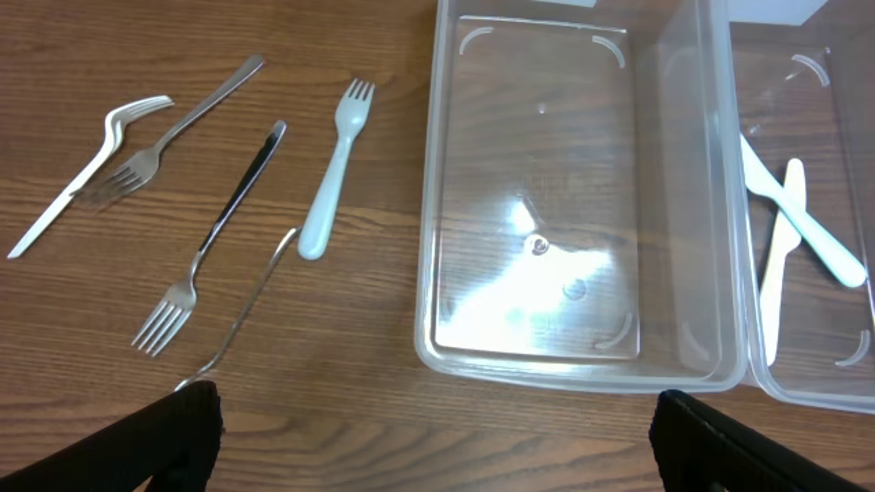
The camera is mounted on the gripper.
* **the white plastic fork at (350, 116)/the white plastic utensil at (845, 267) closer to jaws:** white plastic fork
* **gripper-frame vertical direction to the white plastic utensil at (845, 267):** down
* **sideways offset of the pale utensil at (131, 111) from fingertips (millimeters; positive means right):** -253
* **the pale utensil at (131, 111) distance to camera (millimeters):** 361
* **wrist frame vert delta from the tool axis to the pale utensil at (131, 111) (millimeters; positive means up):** 14
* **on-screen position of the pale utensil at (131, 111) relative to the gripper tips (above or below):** above
